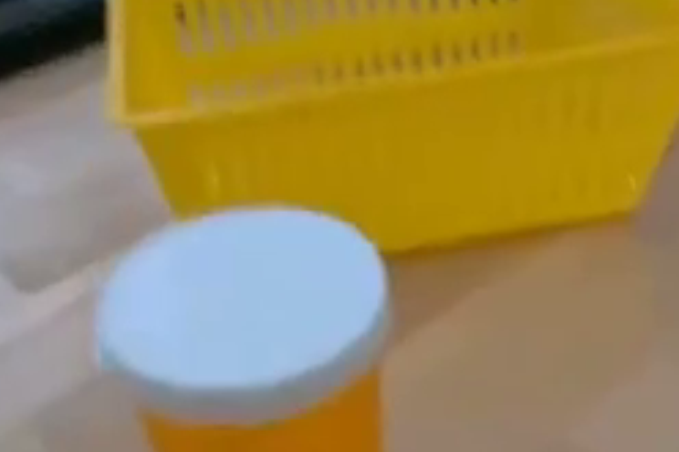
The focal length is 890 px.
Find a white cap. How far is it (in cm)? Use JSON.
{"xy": [247, 297], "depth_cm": 12.9}
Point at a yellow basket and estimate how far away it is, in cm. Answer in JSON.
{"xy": [423, 80], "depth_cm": 20.0}
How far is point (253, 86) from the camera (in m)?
0.297
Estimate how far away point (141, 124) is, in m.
0.194
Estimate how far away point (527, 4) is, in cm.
29.8
